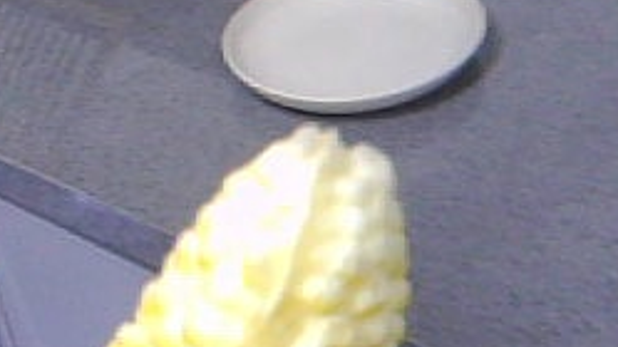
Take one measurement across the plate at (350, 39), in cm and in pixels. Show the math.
Physical size ≈ 19.7 cm
Opposite edges: (224, 39), (482, 39)
Size in pixels = 482 - 224 = 258 px
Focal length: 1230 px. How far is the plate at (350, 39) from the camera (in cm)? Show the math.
Depth = focal length * physical size / size in pixels = 1230 * 19.7 / 258 = 93.9 cm
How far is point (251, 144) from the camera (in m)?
0.862
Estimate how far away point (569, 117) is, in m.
0.834
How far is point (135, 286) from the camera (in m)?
0.894
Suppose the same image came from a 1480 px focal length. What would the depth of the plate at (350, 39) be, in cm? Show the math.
Depth = focal length * physical size / size in pixels = 1480 * 19.7 / 258 = 113.0 cm
